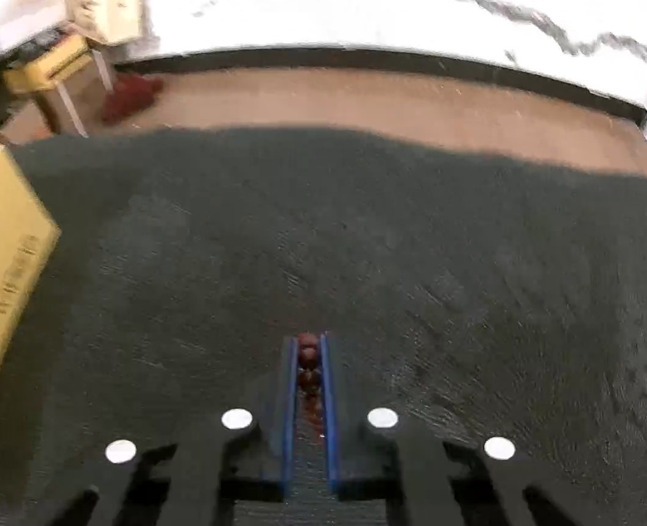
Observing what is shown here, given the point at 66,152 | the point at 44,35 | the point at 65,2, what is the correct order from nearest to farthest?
1. the point at 66,152
2. the point at 44,35
3. the point at 65,2

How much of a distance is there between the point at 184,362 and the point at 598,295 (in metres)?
0.299

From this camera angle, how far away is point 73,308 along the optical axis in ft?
0.776

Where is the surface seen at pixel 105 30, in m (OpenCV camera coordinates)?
(-0.838, -0.899, 1.061)

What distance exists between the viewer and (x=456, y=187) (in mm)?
298

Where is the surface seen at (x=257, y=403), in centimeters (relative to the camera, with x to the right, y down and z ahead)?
(-1.6, 3.5, 8.7)

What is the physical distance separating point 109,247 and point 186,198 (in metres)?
0.078

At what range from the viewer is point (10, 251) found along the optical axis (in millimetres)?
220

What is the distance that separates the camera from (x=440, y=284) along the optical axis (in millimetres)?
242

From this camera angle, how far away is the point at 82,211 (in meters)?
0.298

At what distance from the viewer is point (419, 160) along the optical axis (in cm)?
31.9

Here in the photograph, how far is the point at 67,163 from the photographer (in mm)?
351

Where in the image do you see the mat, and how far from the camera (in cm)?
(429, 252), 25.8 cm

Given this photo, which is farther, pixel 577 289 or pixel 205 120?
pixel 205 120

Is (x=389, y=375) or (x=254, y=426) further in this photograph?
(x=389, y=375)

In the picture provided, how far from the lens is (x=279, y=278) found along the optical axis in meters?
0.248

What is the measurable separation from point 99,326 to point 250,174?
17.6 centimetres

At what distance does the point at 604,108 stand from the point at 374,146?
156.5 centimetres

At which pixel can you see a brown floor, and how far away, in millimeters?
(368, 99), 1205 millimeters
